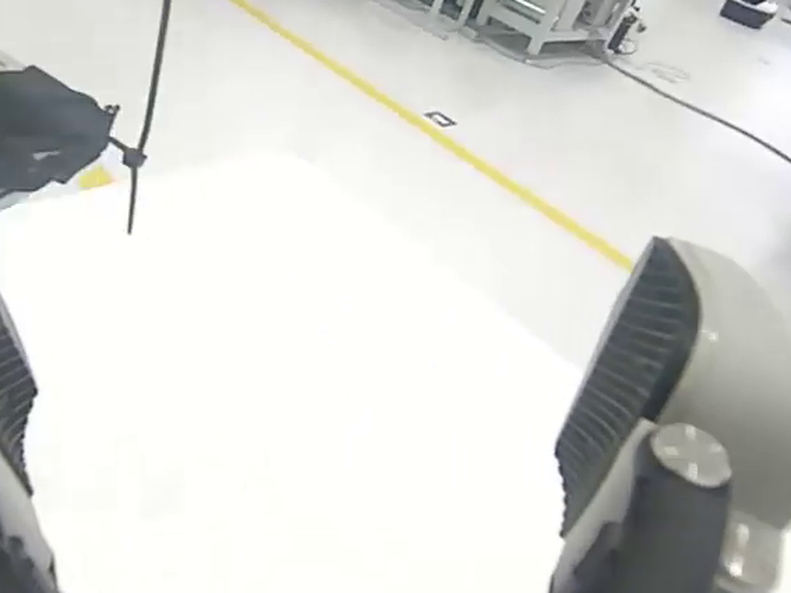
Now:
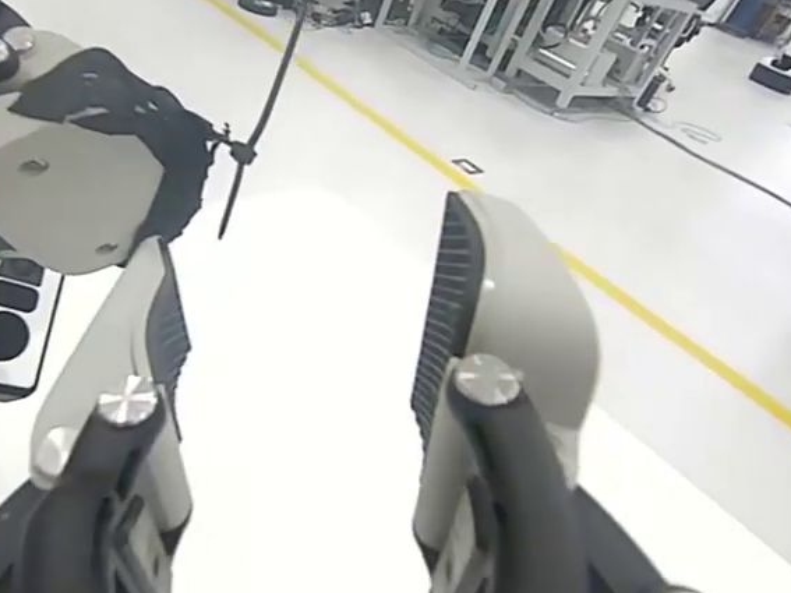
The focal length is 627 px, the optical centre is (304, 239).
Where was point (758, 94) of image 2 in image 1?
[728, 29]
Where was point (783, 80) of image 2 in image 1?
[753, 14]
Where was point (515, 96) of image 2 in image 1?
[486, 45]
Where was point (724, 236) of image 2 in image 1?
[693, 175]
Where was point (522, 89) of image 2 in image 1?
[493, 37]
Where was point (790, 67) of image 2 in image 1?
[760, 1]
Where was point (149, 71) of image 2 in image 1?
[115, 38]
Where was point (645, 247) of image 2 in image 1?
[615, 190]
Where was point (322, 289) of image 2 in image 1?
[283, 250]
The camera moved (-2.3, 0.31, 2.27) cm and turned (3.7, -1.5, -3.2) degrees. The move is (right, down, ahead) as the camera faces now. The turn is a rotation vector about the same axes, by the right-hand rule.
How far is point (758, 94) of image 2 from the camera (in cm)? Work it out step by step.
Same point in image 1: (728, 29)
Lens distortion: small
With the camera's turn undone = (728, 29) rotated by (-3.7, 1.5, 3.2) degrees = (754, 94)
Shift in x = 754 - 758 = -4 px, too small to triangulate
Depth by eye ~ 535.6 cm
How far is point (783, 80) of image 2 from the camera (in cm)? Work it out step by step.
Same point in image 1: (753, 14)
Lens distortion: small
With the camera's turn undone = (753, 14) rotated by (-3.7, 1.5, 3.2) degrees = (780, 80)
Shift in x = 780 - 783 = -3 px, too small to triangulate
Depth by eye ~ 548.0 cm
